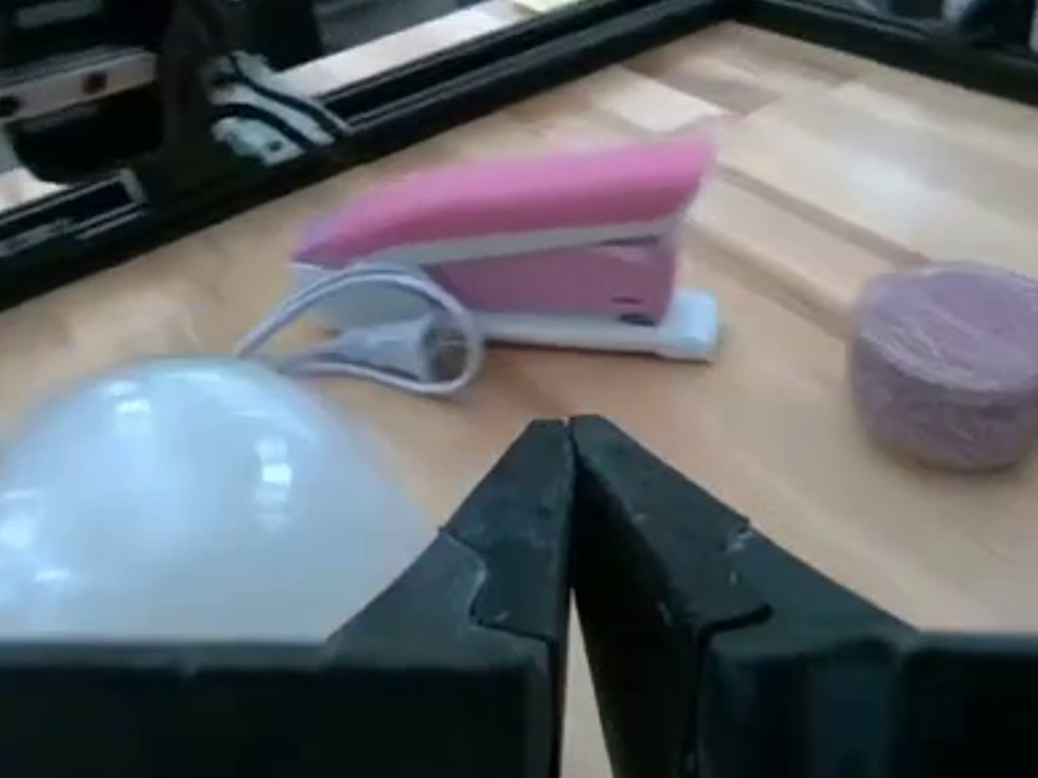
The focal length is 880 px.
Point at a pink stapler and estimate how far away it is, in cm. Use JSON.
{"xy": [541, 236], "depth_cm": 28.2}
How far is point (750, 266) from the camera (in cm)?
34.3
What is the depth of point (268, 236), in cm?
42.2
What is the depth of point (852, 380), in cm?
26.1
